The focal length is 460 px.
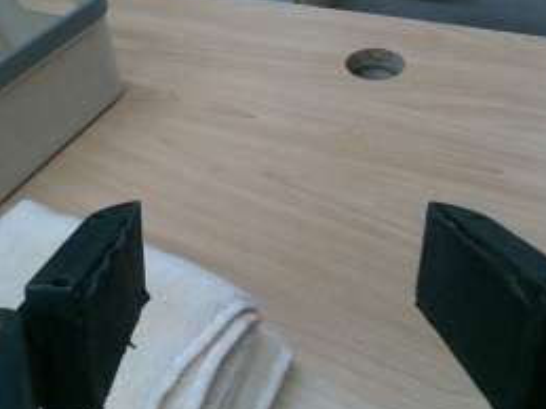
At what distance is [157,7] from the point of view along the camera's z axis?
1.649 ft

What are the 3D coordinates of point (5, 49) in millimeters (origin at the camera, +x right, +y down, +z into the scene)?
(-269, -156, 440)

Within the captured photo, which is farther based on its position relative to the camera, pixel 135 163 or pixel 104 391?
pixel 135 163

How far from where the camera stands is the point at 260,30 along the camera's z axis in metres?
0.45

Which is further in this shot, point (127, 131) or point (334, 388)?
point (127, 131)

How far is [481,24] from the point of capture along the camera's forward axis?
153.3 cm

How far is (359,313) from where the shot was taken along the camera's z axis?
24.1 centimetres

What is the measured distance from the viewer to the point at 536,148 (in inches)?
12.37

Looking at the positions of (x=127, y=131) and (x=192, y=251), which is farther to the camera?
(x=127, y=131)

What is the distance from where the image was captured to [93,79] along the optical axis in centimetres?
34.5

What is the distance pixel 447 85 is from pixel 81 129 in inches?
11.43

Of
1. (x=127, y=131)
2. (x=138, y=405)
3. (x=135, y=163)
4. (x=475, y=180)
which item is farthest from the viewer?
(x=127, y=131)

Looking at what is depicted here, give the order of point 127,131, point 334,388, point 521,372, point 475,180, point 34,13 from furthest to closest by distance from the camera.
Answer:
point 34,13 > point 127,131 > point 475,180 > point 334,388 > point 521,372

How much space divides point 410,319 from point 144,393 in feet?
0.45

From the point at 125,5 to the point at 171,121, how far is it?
242mm

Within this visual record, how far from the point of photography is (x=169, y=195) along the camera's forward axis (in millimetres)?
306

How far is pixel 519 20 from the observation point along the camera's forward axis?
5.033 feet

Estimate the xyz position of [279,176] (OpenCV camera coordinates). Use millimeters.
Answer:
(4, -19, 312)

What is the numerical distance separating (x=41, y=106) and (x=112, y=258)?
0.913ft

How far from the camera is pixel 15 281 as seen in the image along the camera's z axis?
0.652 ft

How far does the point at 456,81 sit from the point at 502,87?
3.3cm

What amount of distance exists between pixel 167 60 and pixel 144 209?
18.8cm

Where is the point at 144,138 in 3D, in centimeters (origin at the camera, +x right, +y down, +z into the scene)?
(-10.0, -5.1, 34.8)
